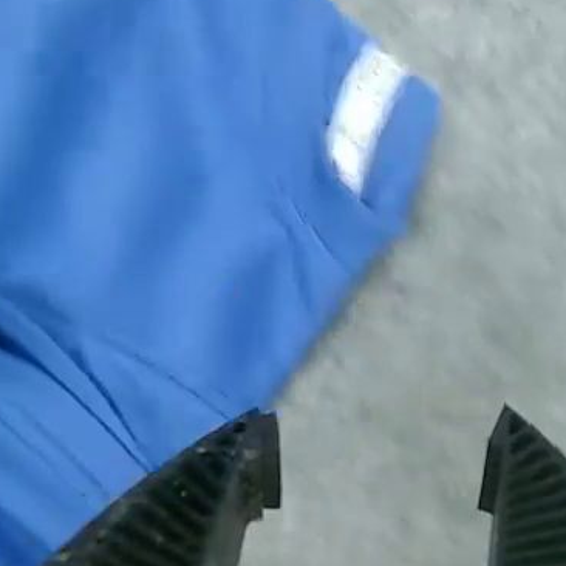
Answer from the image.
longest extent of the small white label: 46mm.
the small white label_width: 18mm.
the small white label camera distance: 238mm.
